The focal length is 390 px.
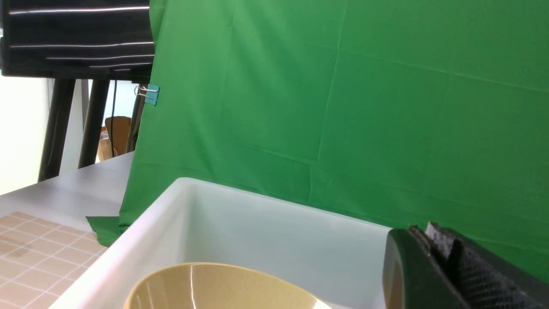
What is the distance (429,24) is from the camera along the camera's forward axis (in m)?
0.65

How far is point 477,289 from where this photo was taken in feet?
0.27

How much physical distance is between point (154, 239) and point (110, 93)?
149.5 centimetres

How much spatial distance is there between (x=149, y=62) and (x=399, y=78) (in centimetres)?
66.8

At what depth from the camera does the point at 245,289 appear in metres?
0.43

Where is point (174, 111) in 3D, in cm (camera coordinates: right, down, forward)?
(-18.3, -8.6, 69.9)

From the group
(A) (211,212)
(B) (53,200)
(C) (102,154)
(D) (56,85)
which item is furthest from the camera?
(C) (102,154)

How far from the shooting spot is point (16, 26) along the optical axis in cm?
81.8

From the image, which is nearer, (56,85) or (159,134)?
(159,134)

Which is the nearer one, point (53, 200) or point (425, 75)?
point (425, 75)

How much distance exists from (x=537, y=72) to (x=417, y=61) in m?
0.20

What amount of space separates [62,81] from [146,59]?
9.86 inches

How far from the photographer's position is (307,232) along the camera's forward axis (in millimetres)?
659

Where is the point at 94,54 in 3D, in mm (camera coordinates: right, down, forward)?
(-438, -253, 938)

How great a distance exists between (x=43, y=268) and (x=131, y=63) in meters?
0.60

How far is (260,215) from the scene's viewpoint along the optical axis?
65.6 cm

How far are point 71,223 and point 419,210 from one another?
62.9 centimetres

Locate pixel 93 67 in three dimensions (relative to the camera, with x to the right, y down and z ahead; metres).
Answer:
(-0.446, -0.224, 0.952)

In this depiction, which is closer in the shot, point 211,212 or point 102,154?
point 211,212

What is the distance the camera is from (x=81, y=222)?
0.73m

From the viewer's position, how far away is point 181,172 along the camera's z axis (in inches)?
27.97

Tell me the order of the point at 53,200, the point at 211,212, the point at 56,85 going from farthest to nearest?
the point at 56,85 → the point at 53,200 → the point at 211,212

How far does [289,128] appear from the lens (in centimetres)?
69.0
